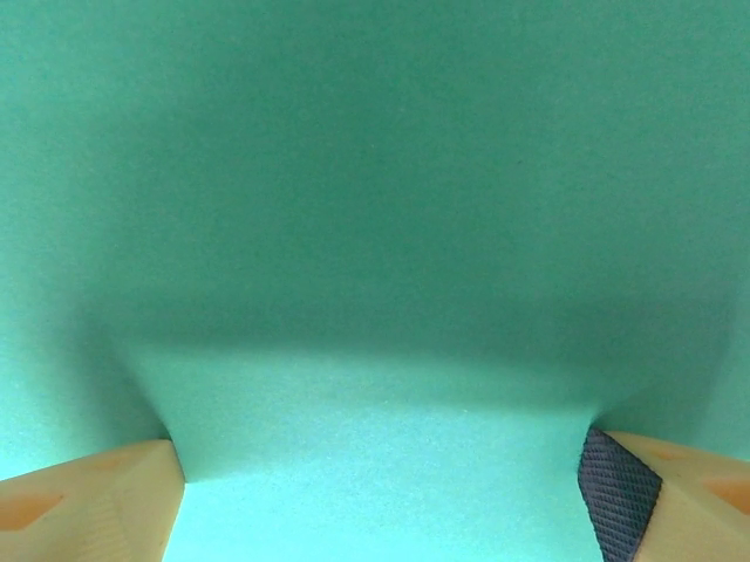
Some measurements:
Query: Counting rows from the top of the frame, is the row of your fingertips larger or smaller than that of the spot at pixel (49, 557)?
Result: The row number is smaller for the fingertips.
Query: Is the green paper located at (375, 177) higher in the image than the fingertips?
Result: Yes.
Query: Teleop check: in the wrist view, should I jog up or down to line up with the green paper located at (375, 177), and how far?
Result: The up/down offset of the green paper located at (375, 177) from the tool axis, in the gripper's frame, is 0.058 m up.
